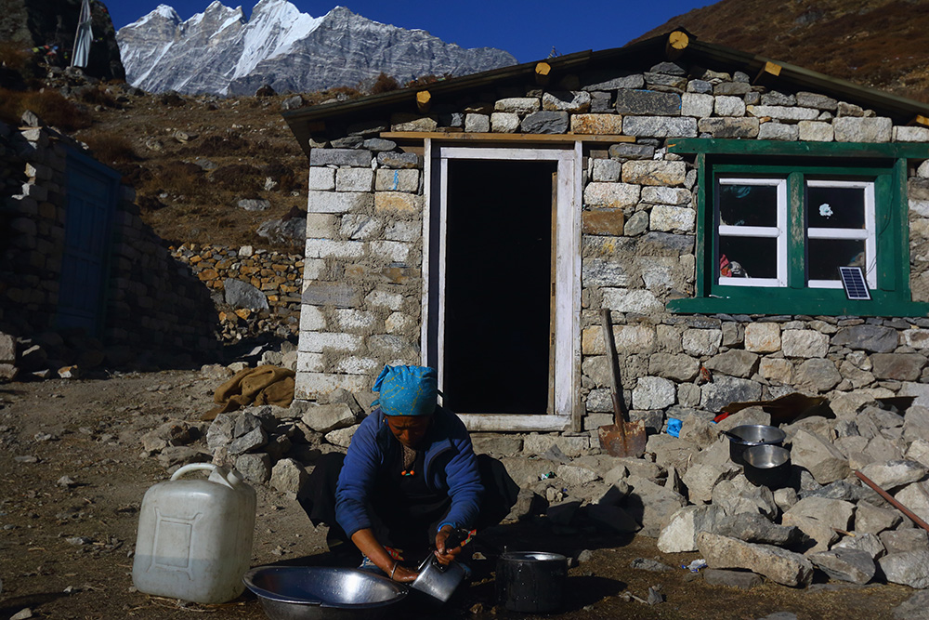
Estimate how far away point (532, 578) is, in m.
3.068
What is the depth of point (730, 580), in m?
3.559
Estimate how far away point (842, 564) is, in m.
3.631
